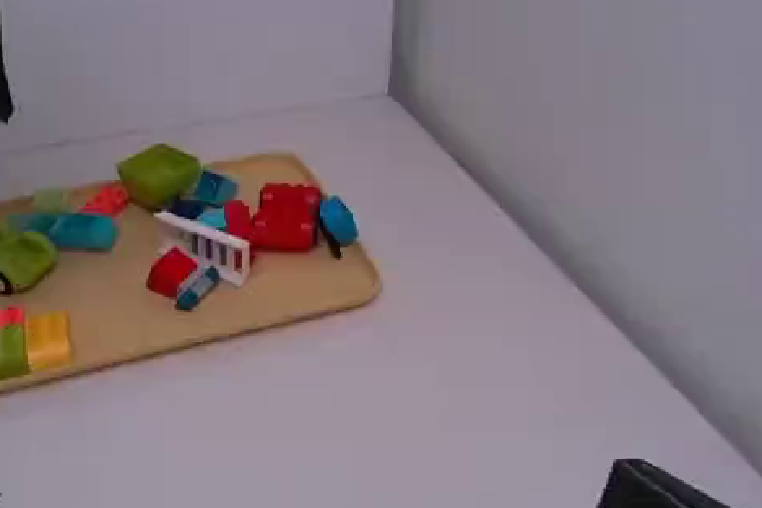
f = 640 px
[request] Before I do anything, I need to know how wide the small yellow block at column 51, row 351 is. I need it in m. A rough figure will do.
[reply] 0.03
